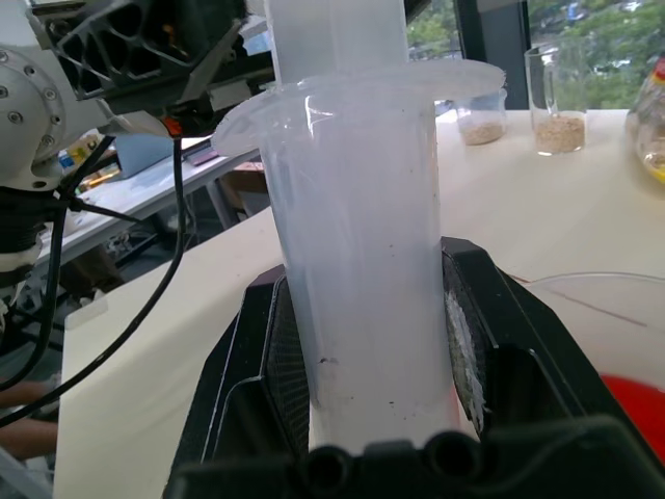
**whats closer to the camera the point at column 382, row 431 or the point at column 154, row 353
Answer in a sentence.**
Of the point at column 382, row 431 and the point at column 154, row 353, the camera is closer to the point at column 382, row 431.

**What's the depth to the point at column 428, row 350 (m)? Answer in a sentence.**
Measured from the camera, the point at column 428, row 350 is 0.083 metres away.

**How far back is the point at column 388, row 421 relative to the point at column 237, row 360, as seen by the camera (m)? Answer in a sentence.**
The depth of the point at column 388, row 421 exceeds that of the point at column 237, row 360 by 0.021 metres.

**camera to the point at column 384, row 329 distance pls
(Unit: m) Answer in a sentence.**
Seen from the camera, the point at column 384, row 329 lies at a depth of 0.079 metres.

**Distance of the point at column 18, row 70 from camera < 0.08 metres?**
no

